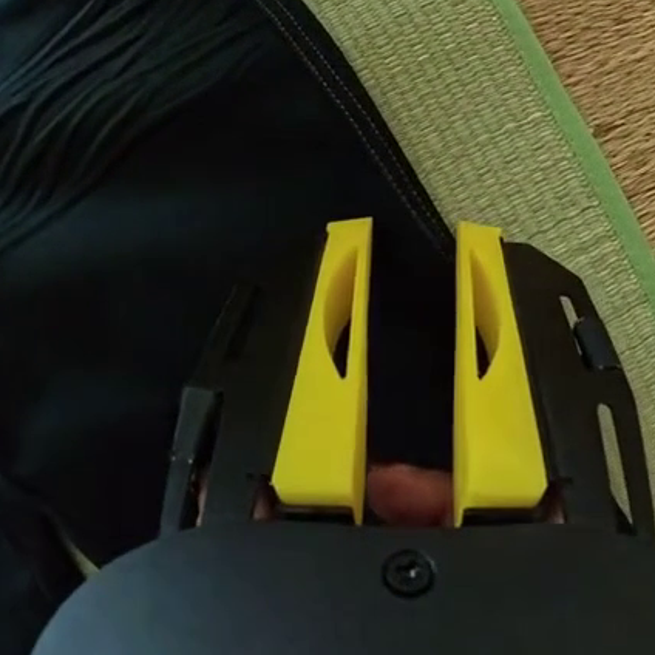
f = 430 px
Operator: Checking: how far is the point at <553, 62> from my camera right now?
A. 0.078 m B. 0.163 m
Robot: B.
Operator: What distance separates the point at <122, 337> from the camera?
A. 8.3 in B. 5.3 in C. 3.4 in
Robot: A.
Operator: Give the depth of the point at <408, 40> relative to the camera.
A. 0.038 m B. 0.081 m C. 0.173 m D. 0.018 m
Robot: C.
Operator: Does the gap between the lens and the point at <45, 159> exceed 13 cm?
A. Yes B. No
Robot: A.
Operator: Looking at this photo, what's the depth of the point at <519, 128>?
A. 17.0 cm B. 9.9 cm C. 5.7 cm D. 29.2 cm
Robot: A.
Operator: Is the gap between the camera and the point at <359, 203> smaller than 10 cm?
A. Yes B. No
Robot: B.
